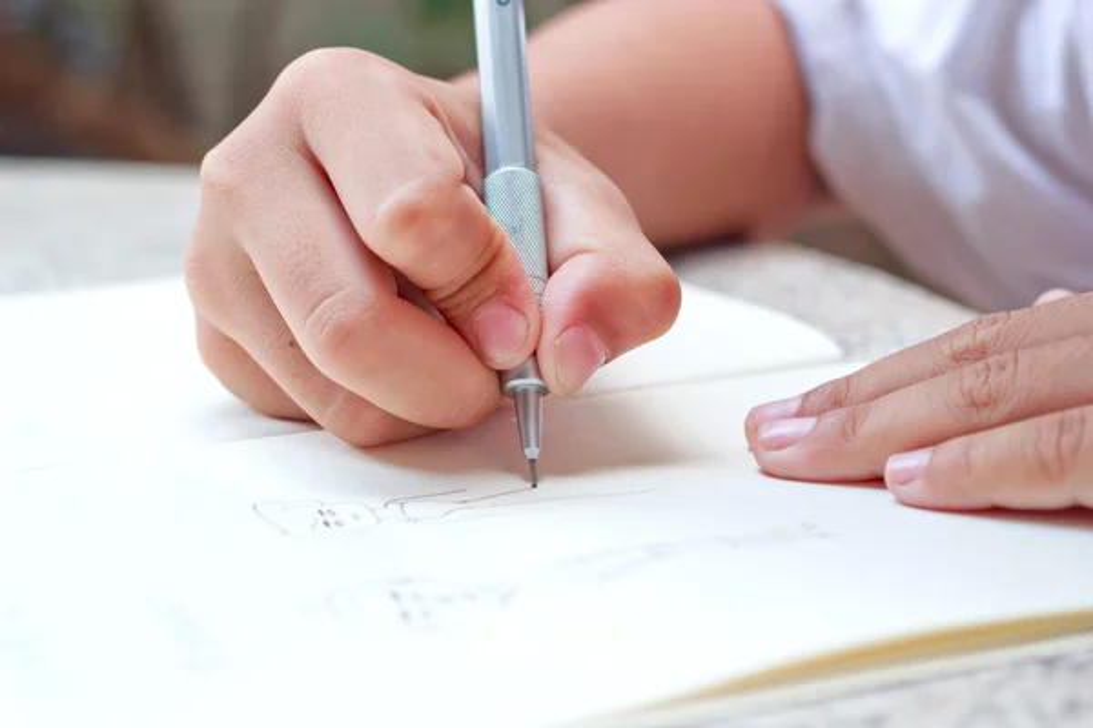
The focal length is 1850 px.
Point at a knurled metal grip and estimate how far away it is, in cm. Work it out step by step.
Pixel: (521, 219)
Edge pixels: (505, 168), (541, 301)
Apparent span = √((541 − 505)² + (301 − 168)²) = 138 px
Actual span ≈ 2.3 cm
Distance from the camera = focal length × actual span / apparent span = 1850 × 2.3 / 138 = 30.8 cm
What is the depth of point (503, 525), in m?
0.274
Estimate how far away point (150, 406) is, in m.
0.328
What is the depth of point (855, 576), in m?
0.256
